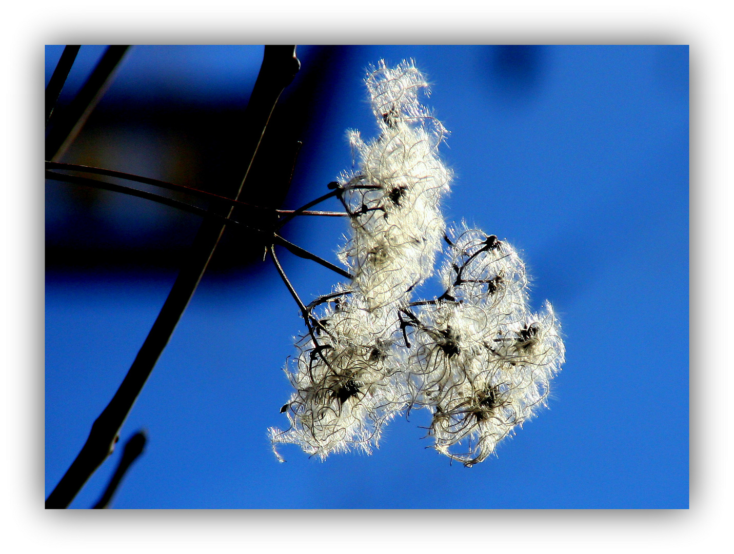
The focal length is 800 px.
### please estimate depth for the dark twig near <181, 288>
23.6 centimeters

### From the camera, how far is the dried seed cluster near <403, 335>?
22.4 centimeters

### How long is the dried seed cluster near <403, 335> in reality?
11.1 centimeters

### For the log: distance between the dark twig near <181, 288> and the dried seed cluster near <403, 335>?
6.8 centimeters

